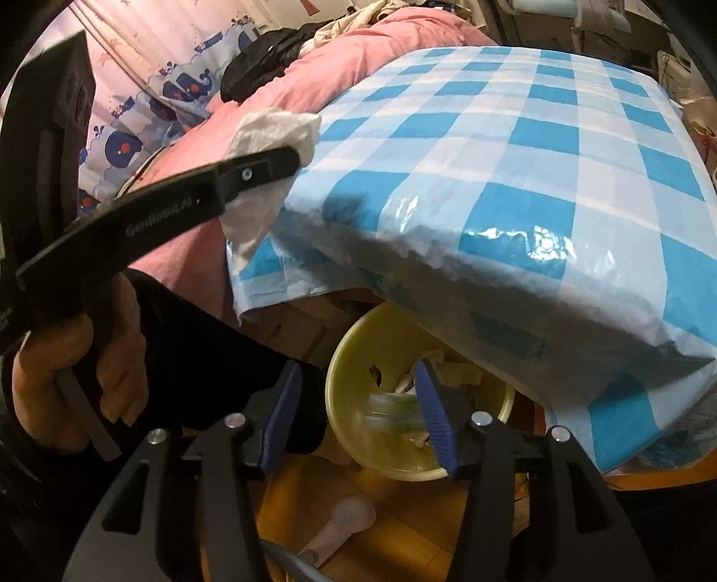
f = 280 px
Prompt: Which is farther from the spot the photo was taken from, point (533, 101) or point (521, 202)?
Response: point (533, 101)

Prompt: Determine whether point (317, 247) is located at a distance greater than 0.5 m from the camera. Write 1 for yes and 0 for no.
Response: 0

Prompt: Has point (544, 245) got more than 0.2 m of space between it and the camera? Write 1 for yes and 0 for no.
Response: 0

